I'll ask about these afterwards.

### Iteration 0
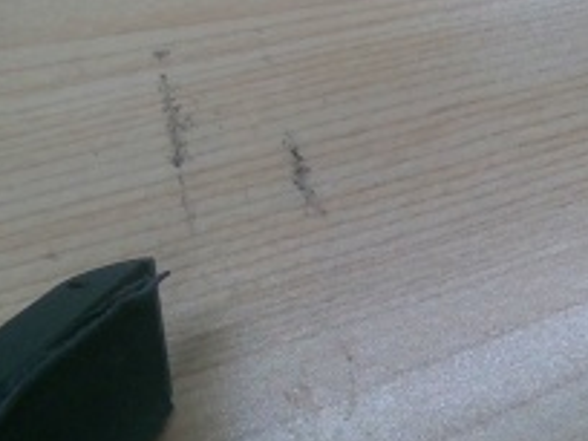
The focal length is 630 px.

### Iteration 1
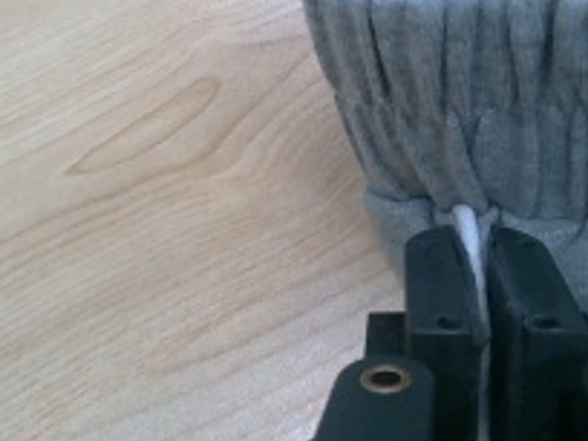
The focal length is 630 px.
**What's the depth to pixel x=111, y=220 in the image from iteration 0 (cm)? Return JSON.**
{"value_cm": 11.9}

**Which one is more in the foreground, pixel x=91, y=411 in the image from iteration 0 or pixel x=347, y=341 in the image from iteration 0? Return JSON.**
{"value": "pixel x=91, y=411 in the image from iteration 0"}

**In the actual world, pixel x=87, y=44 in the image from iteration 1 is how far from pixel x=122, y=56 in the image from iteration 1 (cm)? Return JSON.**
{"value_cm": 0.9}

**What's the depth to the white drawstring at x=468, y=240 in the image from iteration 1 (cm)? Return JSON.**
{"value_cm": 9.2}

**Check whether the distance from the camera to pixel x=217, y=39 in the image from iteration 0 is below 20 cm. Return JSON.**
{"value": true}

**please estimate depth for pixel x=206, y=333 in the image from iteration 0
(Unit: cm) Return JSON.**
{"value_cm": 10.5}

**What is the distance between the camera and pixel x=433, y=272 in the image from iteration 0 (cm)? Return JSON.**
{"value_cm": 10.4}

